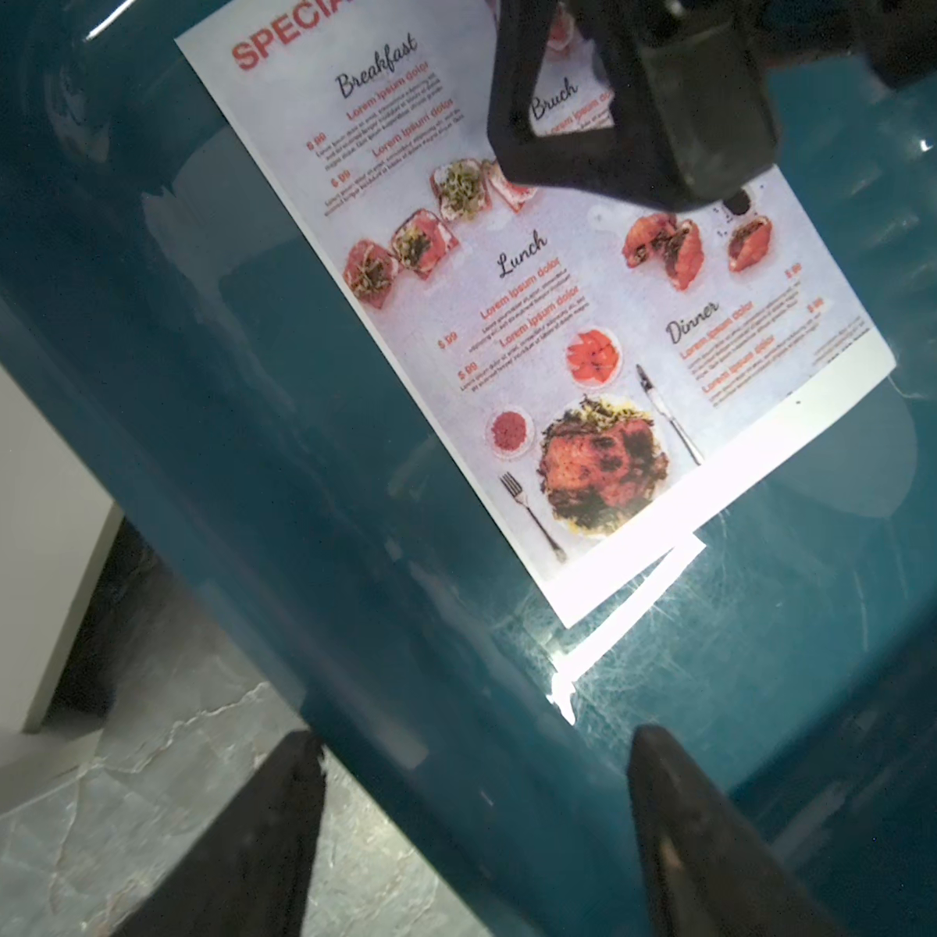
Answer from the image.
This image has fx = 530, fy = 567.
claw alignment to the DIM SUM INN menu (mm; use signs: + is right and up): 49, 43
